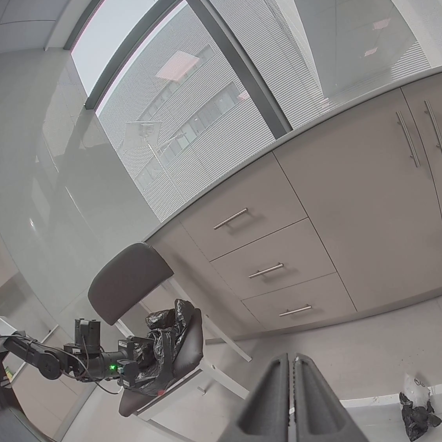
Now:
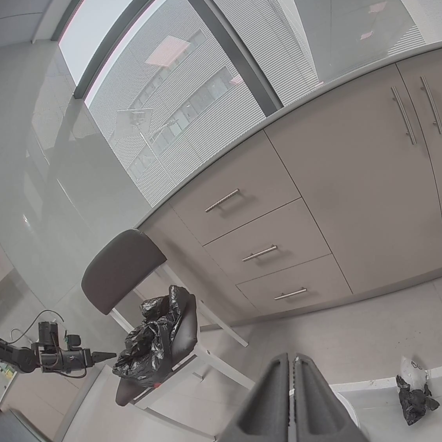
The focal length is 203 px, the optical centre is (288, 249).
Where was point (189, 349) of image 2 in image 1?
[195, 364]
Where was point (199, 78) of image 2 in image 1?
[209, 96]
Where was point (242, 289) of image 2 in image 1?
[247, 305]
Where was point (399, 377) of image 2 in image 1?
[402, 394]
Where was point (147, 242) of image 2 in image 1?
[155, 256]
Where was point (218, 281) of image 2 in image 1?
[223, 296]
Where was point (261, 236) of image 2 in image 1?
[268, 254]
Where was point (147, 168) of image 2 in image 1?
[155, 181]
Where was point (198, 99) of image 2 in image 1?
[207, 116]
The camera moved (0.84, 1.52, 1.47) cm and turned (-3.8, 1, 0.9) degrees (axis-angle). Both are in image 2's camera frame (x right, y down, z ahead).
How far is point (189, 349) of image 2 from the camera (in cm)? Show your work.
Match in image 1: (195, 364)
Lens distortion: too large to triangulate
Depth by eye ~ 48.3 cm
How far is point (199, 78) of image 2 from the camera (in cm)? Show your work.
Match in image 1: (209, 96)
Lens distortion: too large to triangulate
Depth by eye ~ 78.7 cm
